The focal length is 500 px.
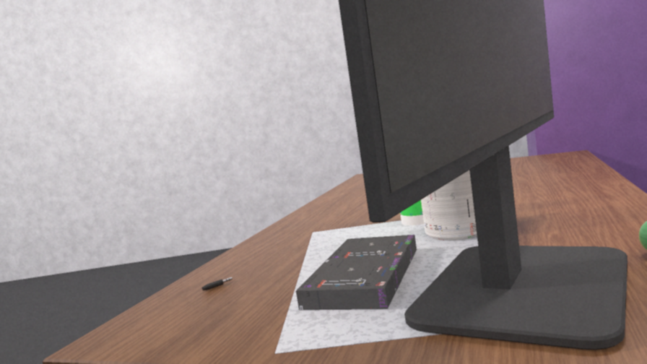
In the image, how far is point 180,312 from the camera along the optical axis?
1.847 ft

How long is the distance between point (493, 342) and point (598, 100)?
112.5 centimetres

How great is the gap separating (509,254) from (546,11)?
3.467 feet

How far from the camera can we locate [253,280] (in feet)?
2.095

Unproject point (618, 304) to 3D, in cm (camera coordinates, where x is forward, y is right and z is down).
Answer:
(39.9, 23.4, 9.7)

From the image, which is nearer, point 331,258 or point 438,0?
point 438,0

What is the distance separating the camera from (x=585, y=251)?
529 millimetres

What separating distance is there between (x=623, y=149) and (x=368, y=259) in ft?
3.392

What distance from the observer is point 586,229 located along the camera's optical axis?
2.100ft

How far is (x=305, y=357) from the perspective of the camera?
0.412 meters

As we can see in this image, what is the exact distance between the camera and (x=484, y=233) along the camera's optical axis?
1.517 feet

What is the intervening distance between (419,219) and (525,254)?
253 millimetres

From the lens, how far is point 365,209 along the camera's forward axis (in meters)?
0.985

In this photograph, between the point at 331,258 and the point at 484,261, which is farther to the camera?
the point at 331,258

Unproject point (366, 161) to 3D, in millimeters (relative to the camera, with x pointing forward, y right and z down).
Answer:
(225, 19, -9)

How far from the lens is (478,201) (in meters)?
0.460
